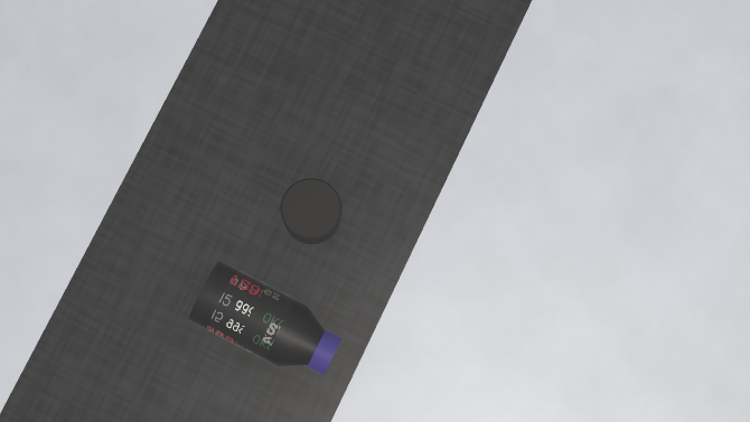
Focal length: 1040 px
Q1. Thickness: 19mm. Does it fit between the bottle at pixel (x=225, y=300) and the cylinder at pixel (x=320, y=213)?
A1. yes

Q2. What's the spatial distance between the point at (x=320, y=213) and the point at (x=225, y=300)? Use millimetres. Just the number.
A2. 91

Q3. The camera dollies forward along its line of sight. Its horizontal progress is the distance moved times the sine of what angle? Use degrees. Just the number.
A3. 7

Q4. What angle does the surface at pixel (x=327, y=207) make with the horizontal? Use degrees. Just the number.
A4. 0

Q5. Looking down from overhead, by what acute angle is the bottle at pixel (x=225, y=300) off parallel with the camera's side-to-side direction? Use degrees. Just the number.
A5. 27

